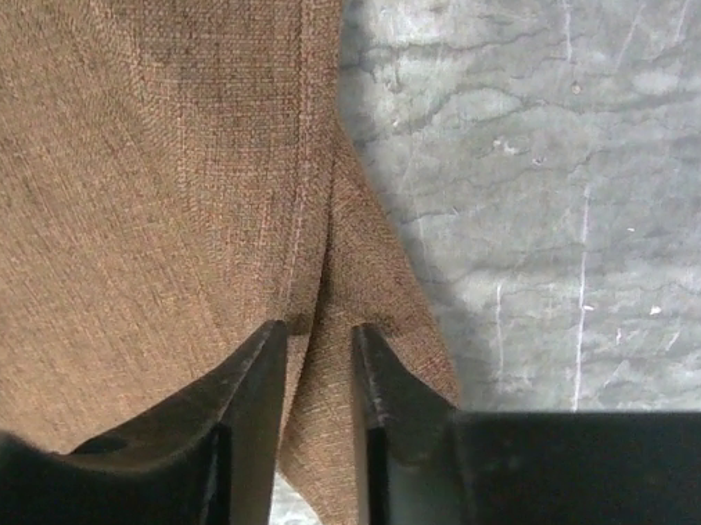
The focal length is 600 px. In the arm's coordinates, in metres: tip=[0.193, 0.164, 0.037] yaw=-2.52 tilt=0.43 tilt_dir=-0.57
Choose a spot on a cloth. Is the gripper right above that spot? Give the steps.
Cloth: pixel (60, 191)
Going straight down, the gripper lands at: (326, 313)
Error right in the image ≈ -0.082 m
Error up in the image ≈ 0.023 m
Image right, in the arm's axes = (cos(yaw), sin(yaw)) = (cos(-2.52), sin(-2.52)) = (-0.813, -0.582)
Image up, in the arm's axes = (-sin(yaw), cos(yaw)) = (0.582, -0.813)
Move = error right × image right + error up × image up = -0.082 × (-0.813, -0.582) + 0.023 × (0.582, -0.813) = (0.080, 0.029) m
New position = tip + move = (0.193, 0.164) + (0.080, 0.029) = (0.273, 0.193) m
Distance to move = √(0.080² + 0.029²) = 0.085 m
Lined up (within 0.02 m)? 0.085 ≥ 0.02, so no
